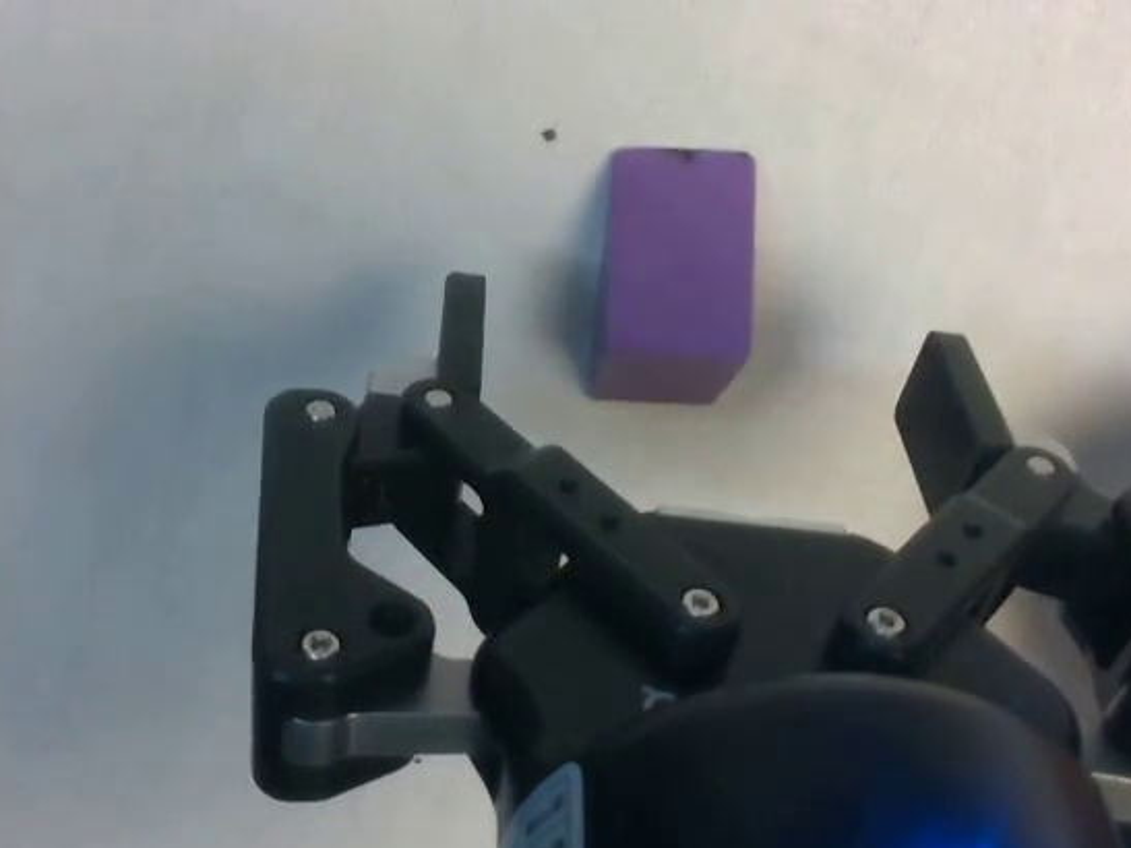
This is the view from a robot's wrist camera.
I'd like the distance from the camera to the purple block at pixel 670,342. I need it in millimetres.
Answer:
Close to 248mm.
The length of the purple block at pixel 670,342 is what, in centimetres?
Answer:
It comes to about 5.3cm.
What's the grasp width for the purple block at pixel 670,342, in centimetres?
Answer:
About 2.9cm, judging by the image.
